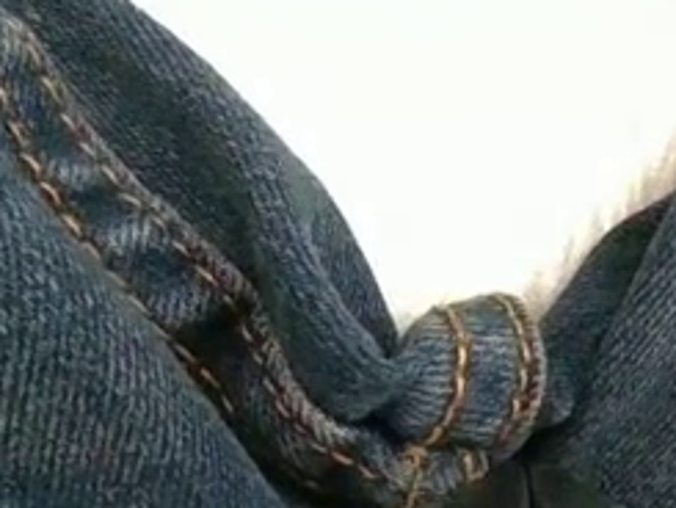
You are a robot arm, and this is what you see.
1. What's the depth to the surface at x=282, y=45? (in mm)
Roughly 108 mm.
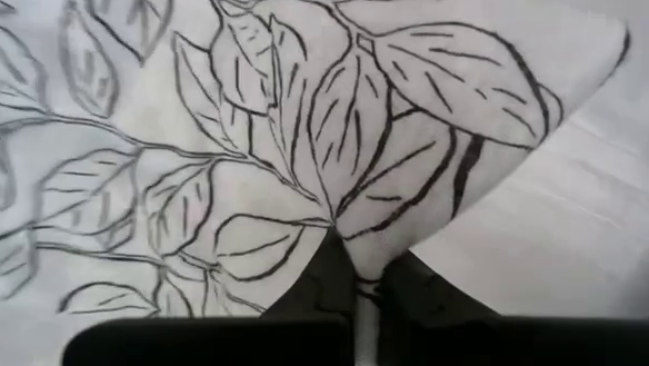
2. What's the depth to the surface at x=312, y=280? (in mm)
Roughly 70 mm.
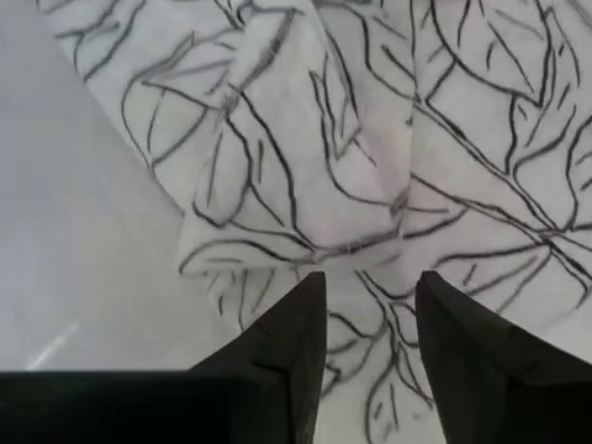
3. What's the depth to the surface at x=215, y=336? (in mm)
Roughly 150 mm.
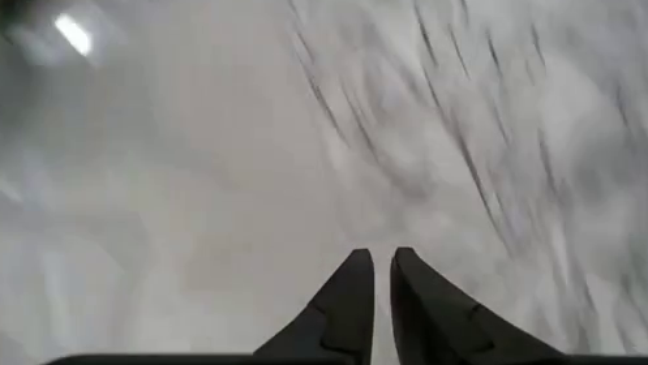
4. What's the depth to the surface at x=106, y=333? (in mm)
Roughly 246 mm.
